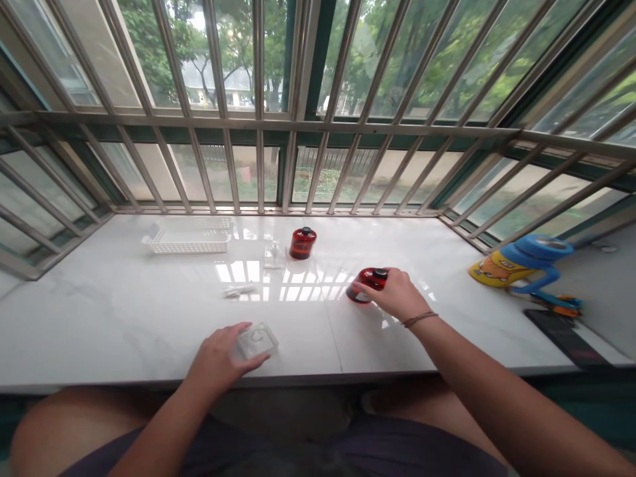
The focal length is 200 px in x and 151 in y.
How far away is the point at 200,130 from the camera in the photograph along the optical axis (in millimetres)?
644

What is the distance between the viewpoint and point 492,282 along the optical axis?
0.712m

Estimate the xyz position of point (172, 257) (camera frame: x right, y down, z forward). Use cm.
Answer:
(-47.1, 8.4, 58.5)

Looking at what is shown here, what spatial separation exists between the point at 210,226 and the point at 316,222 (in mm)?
439

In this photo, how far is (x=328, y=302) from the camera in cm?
55.7

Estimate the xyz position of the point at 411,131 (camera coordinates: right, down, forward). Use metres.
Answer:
(0.265, -0.416, 0.658)

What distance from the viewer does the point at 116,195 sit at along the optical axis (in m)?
0.698

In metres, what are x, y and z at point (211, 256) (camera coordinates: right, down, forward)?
(-0.348, 0.080, 0.613)

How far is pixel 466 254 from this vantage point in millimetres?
958

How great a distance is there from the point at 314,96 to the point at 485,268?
0.819m

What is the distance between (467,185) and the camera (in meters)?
0.945

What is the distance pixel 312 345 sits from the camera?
1.482 ft

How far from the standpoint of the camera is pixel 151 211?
28.59 inches

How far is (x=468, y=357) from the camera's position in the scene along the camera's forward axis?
1.172ft
